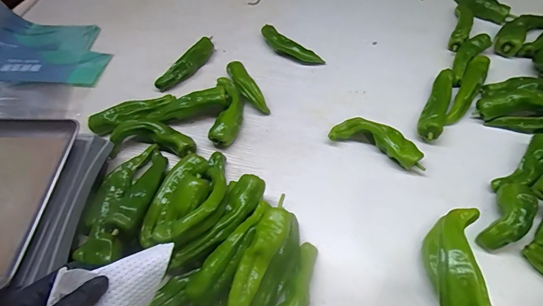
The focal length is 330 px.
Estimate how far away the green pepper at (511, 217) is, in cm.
44.6
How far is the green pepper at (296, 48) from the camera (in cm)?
67.2
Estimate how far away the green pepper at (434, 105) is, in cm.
56.9
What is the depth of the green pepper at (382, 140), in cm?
54.0
